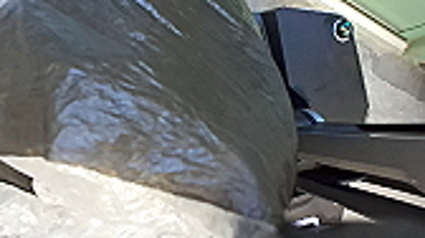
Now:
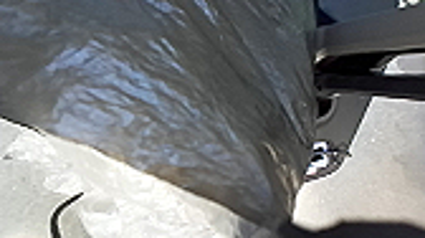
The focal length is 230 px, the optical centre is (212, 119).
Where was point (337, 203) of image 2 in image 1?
out of view
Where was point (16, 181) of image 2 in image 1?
out of view
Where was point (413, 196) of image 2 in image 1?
out of view
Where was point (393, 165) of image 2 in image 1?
hidden
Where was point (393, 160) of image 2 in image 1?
hidden
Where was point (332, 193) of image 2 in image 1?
out of view
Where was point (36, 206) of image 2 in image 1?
out of view
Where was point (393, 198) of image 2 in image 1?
out of view
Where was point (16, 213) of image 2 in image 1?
out of view
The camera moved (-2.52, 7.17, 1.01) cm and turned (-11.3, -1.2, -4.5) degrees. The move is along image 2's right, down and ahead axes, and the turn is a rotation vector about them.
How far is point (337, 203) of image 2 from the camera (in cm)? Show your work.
Same point in image 1: out of view, so can't triangulate
Estimated depth ≈ 108.6 cm
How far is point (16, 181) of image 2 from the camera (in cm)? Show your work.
Same point in image 1: out of view, so can't triangulate
Estimated depth ≈ 61.0 cm
